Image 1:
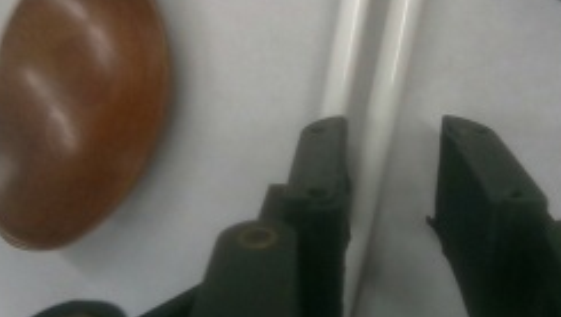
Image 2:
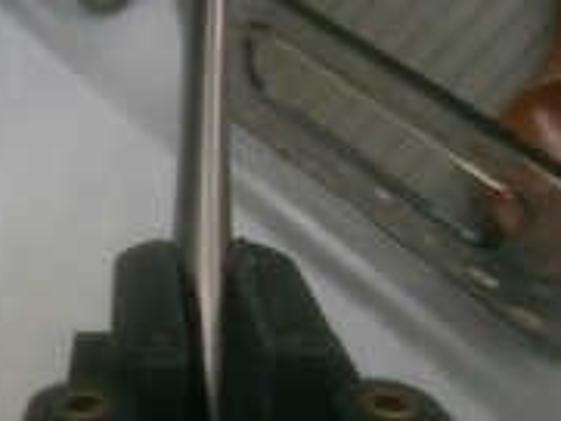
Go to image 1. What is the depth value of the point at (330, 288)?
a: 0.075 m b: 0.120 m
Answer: a
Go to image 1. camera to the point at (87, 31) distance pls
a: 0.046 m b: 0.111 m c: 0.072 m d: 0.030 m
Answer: b
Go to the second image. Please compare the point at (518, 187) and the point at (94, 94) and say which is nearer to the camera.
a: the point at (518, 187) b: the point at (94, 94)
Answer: a
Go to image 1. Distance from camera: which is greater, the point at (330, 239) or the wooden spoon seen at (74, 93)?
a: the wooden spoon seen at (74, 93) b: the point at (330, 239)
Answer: a
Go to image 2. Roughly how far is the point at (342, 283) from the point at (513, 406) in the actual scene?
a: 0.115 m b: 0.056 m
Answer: b
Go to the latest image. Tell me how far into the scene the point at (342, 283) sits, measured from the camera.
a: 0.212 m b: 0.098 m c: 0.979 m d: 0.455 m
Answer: a
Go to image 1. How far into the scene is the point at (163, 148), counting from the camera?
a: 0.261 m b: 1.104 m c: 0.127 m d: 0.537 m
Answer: c
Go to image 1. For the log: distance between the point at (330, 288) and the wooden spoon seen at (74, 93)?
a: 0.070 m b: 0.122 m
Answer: a
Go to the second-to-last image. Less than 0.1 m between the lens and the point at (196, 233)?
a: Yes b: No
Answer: b
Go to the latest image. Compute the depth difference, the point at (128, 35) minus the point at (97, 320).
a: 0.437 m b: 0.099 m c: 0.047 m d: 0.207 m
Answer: c
